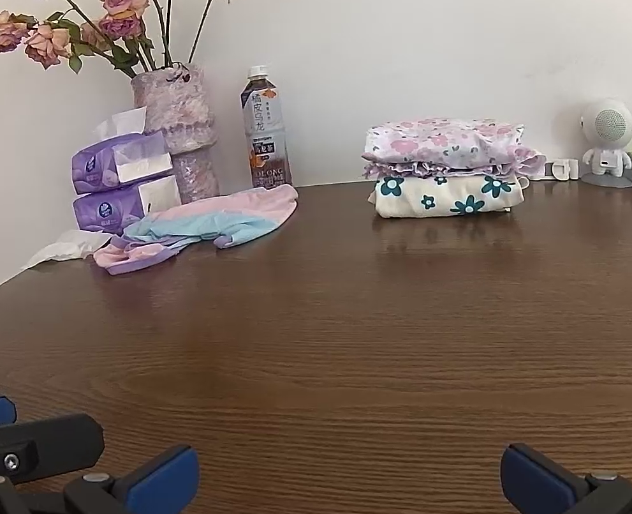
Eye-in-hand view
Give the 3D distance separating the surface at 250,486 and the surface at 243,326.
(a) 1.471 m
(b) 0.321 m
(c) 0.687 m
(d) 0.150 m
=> (d) 0.150 m
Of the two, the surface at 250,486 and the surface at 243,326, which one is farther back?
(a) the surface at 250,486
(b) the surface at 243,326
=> (b) the surface at 243,326
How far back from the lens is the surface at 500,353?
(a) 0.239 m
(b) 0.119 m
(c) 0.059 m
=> (a) 0.239 m
